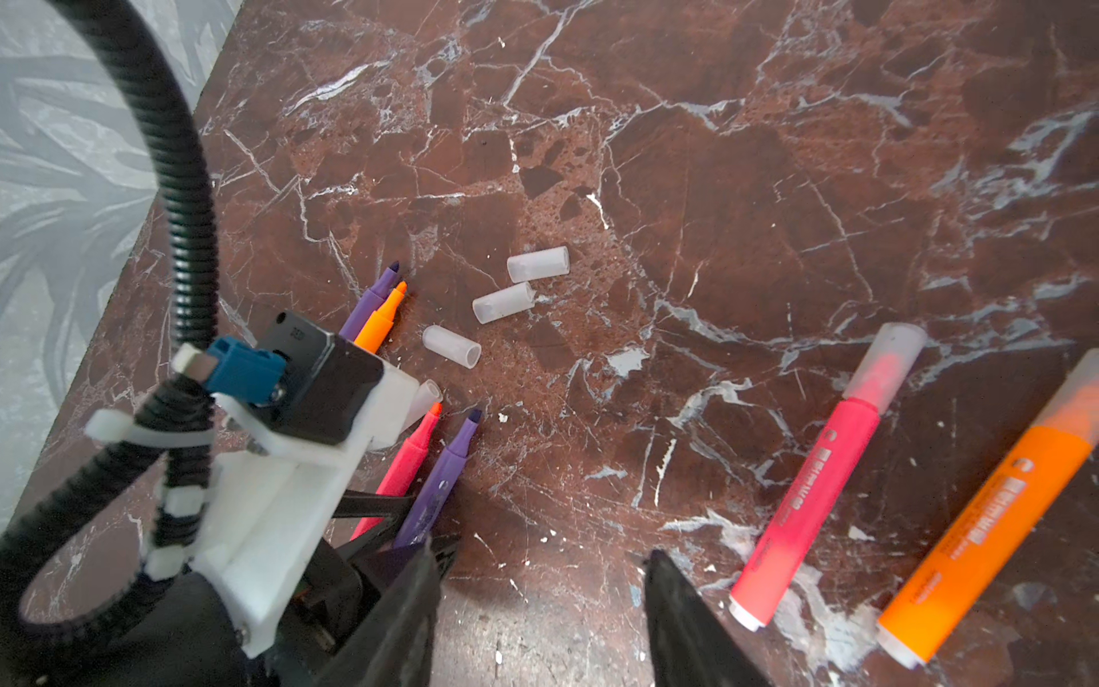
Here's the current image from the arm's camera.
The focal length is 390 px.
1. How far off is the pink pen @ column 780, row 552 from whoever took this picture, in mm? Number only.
162
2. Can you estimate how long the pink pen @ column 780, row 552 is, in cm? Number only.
13.8
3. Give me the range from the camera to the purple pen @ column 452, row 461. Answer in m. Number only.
0.221
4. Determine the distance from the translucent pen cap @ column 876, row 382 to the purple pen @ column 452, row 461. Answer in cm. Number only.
20.6
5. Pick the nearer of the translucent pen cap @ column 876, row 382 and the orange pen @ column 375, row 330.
translucent pen cap
